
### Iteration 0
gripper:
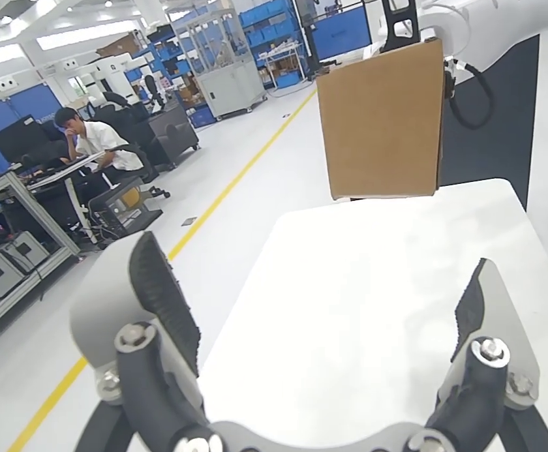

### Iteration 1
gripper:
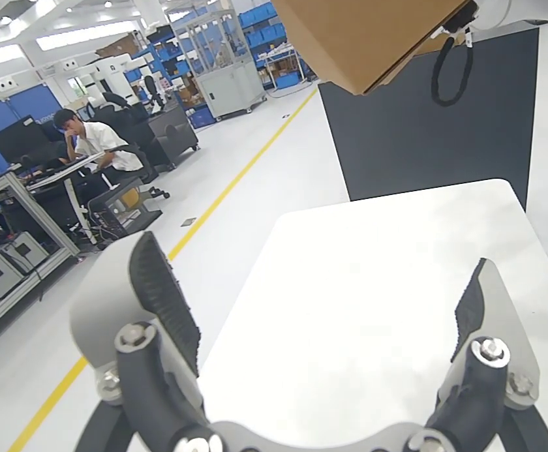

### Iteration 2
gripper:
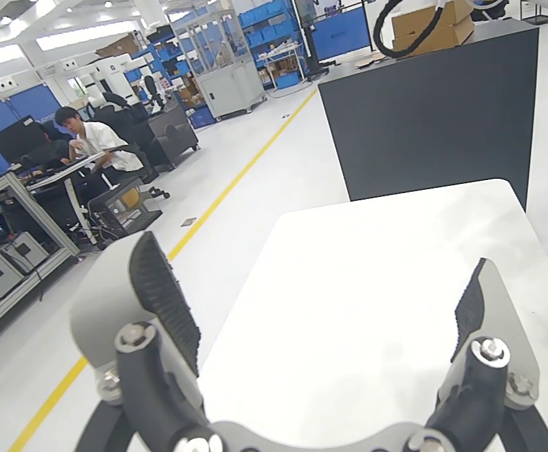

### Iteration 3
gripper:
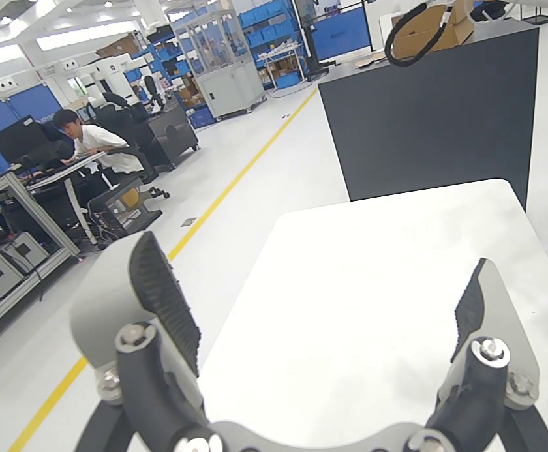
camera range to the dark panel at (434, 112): 1.08m.
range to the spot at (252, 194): 2.86m.
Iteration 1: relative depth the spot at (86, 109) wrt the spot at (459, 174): 2.88m.
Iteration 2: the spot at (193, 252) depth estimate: 2.41m.
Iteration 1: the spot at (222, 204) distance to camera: 2.93m.
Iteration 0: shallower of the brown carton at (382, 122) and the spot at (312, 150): The brown carton at (382, 122).
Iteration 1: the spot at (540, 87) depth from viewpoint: 2.59m.
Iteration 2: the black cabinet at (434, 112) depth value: 1.08m.
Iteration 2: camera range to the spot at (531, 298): 0.41m.
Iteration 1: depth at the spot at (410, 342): 0.44m.
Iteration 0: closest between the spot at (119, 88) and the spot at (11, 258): The spot at (11, 258).
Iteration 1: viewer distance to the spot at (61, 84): 6.70m.
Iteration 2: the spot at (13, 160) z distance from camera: 2.76m.
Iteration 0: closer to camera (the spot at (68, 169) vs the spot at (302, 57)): The spot at (68, 169).
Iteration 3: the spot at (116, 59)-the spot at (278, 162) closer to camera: The spot at (278, 162).
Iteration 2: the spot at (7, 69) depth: 6.35m.
